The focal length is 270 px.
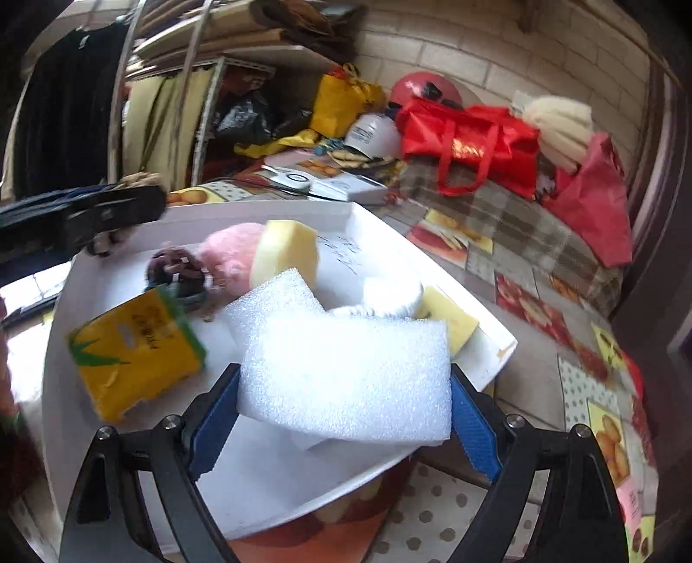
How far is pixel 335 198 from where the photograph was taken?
1.195 ft

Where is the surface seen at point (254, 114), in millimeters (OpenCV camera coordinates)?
(-312, -633, 756)

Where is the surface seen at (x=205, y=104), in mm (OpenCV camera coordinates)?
(-513, -705, 709)

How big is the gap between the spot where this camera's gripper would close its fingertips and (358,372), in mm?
28

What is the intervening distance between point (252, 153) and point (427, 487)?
43.72 inches

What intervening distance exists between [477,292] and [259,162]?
2.986 feet

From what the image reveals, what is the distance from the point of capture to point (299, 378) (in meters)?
0.103

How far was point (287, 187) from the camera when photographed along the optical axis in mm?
397

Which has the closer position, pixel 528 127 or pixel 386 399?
pixel 386 399

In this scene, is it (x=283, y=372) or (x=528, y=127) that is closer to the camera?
(x=283, y=372)

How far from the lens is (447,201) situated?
63.6 cm

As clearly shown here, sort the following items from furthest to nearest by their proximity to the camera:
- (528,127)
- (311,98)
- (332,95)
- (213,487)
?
1. (311,98)
2. (332,95)
3. (528,127)
4. (213,487)

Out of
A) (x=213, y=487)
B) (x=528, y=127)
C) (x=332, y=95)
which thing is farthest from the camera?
(x=332, y=95)

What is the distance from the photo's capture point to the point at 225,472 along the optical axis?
0.099 meters

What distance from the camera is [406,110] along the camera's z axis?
593 millimetres

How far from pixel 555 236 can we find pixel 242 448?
2.443 ft

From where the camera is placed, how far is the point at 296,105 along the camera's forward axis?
910 mm

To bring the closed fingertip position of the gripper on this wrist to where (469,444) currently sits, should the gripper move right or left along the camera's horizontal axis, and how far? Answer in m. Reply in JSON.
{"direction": "right", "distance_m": 0.043}

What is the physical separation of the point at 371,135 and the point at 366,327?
31.55 inches

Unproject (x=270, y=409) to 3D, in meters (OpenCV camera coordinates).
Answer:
(-0.029, 0.046, 0.097)

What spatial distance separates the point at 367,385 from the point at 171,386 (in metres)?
0.101

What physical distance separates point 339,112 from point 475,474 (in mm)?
934

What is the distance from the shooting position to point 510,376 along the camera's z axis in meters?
0.210

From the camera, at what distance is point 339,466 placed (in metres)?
0.118

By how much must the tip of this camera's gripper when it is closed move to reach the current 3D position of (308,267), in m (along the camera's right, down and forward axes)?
(-0.024, -0.053, 0.045)

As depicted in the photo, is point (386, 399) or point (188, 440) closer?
point (188, 440)

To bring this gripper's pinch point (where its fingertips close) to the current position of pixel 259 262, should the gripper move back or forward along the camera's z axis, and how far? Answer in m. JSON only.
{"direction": "forward", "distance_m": 0.022}
